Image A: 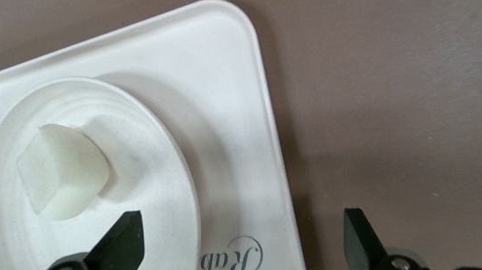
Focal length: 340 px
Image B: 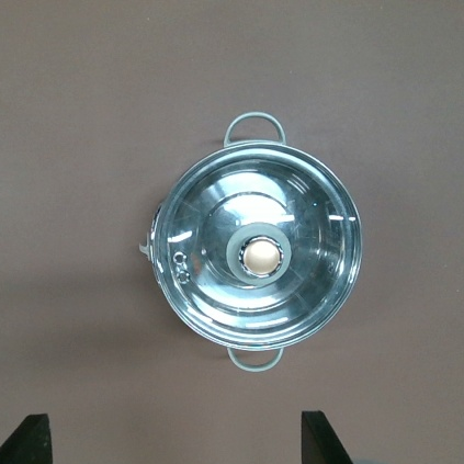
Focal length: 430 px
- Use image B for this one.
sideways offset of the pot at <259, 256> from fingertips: right: 0.070 m
